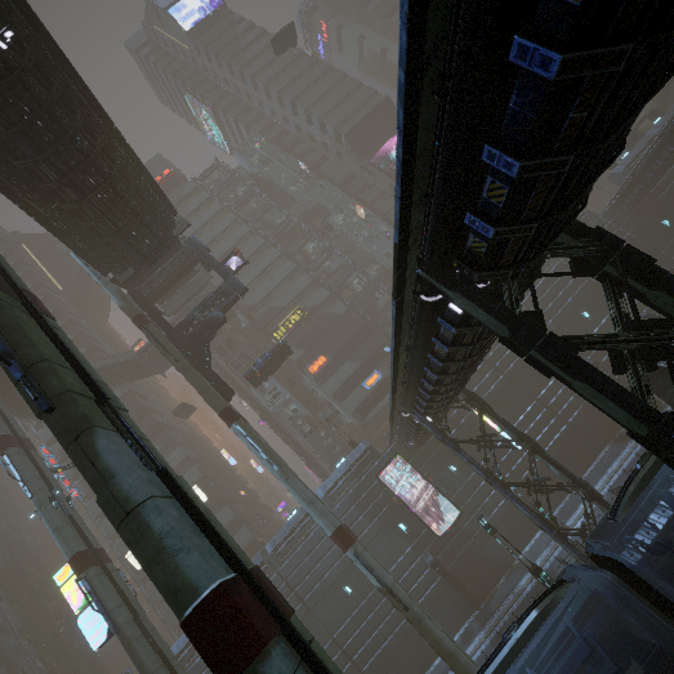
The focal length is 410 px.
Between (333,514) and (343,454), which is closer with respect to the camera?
(333,514)

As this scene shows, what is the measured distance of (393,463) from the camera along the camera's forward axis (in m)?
33.2

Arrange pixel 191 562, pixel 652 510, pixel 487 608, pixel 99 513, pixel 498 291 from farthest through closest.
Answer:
pixel 99 513, pixel 487 608, pixel 652 510, pixel 498 291, pixel 191 562

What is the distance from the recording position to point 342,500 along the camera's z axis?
107ft

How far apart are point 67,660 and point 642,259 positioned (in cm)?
6879

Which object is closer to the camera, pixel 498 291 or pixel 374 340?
pixel 498 291

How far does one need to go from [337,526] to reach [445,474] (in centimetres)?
1506

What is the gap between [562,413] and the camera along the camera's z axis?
109 feet

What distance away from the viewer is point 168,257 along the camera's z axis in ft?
99.7

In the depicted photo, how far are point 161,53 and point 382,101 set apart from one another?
48.6 metres

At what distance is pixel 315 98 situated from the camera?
6146 cm

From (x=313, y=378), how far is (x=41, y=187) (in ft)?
108

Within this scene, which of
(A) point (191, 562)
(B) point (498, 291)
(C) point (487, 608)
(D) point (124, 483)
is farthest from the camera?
(C) point (487, 608)

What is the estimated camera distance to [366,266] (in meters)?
55.1

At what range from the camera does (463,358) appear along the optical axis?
12603 mm

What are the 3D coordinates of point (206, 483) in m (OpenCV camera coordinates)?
(-15.16, 17.12, 46.89)

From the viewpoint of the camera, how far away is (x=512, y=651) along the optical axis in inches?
368

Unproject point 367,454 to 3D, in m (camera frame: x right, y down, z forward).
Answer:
(2.55, 9.83, 34.11)

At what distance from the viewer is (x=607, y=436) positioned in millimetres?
32422

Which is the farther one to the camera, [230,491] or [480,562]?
[230,491]

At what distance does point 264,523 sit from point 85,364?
46.8m

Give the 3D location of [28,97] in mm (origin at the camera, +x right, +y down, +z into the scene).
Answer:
(-11412, -8842, 15356)

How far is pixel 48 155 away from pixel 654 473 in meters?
23.4
